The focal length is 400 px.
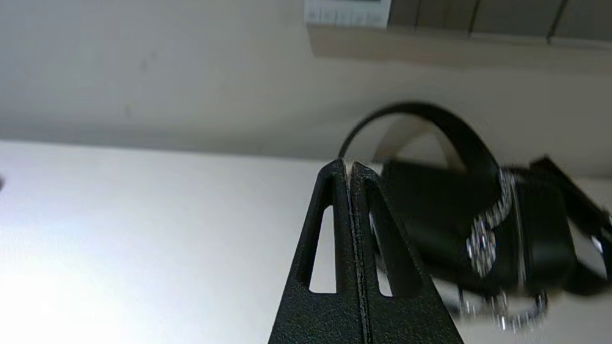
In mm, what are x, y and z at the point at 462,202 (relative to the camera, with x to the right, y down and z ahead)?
(161, 32, 402)

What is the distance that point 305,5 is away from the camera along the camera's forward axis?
39.8 cm

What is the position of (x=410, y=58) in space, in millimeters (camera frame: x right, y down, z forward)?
(117, -126, 445)

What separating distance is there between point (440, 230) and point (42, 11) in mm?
474

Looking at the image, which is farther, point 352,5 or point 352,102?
point 352,102

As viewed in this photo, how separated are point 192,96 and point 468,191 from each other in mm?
339

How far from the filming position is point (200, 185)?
462mm

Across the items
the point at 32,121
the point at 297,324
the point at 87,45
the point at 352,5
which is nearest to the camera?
the point at 297,324

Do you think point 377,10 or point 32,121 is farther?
point 32,121

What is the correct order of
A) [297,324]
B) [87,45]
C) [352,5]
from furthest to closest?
[87,45] → [352,5] → [297,324]

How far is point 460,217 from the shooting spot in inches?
15.25

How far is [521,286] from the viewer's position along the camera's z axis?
1.136 feet

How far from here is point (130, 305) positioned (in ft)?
1.15

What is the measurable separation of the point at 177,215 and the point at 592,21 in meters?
0.47

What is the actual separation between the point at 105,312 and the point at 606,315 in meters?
0.47

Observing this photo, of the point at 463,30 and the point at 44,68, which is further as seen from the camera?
the point at 44,68

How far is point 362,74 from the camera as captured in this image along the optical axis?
46.1cm

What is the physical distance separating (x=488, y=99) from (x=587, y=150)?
165 millimetres

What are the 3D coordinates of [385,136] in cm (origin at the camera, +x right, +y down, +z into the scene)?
(10.3, -4.5, 51.3)

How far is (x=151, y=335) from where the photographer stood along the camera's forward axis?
0.33 m

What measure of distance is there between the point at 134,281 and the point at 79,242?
0.262ft

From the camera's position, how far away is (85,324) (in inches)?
13.26

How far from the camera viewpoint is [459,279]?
36.8cm
